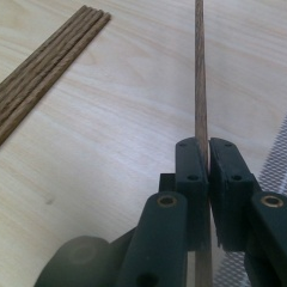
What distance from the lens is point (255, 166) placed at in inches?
5.22

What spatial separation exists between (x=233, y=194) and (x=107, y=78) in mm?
130

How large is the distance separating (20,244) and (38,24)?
0.529 ft

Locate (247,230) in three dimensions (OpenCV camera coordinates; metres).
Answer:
(0.031, 0.026, 0.073)

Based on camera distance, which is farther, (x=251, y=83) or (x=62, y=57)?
(x=62, y=57)

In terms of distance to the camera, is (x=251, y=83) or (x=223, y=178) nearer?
(x=223, y=178)

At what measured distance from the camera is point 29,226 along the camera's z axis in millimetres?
143

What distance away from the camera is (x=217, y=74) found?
0.16m

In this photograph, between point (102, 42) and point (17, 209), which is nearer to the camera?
point (17, 209)

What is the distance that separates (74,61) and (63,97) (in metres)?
0.03

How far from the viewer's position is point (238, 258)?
10.9cm

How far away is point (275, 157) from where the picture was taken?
0.13m

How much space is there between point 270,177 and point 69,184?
0.355ft

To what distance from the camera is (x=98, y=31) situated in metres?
0.20

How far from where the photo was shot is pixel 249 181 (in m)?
0.07

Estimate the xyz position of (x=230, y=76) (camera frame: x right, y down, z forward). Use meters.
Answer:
(0.056, -0.043, 0.161)

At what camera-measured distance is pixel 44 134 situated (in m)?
0.17
